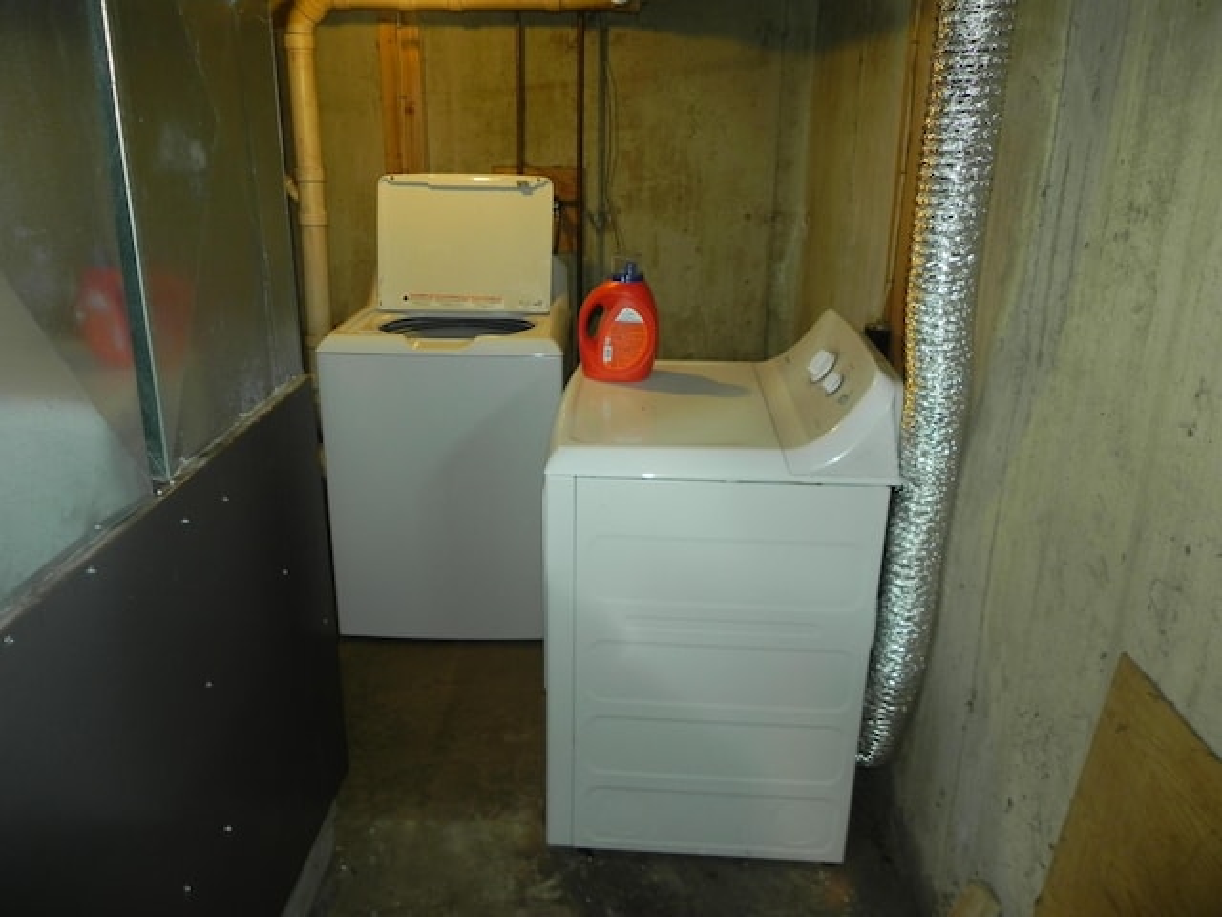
The camera is separated from the dryer control panel located at 835,404 by 2.90m.
Of the vertical pipe located at 581,159 and the white clothes dryer located at 716,598, the one sitting further away is the vertical pipe.
In terms of distance to the camera, between the point at 512,526 and the orange detergent bottle located at 617,327 the larger belongs to the point at 512,526.
The distance from the camera to the point at 1053,747 is 2.40m.
Judging by eye, the point at 394,2 is 4.57m from the camera.
Judging by eye, the point at 69,237 is 2.08m from the camera.
